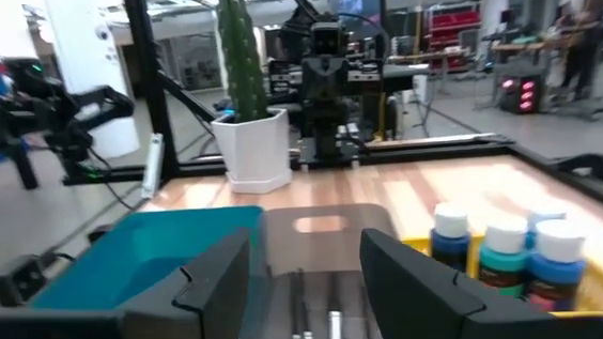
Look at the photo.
> The bottles located at (509, 255): left or right of the hand?
right
> The brushes located at (308, 335): left or right of the hand?
right
> The bottles located at (509, 255): how far in front of the fingers, along the direction the hand points? No need to be exact.
approximately 5 in
> How far does the TCP still need to travel forward to reach the level of the brushes located at (308, 335)? No need to be exact.
approximately 6 in
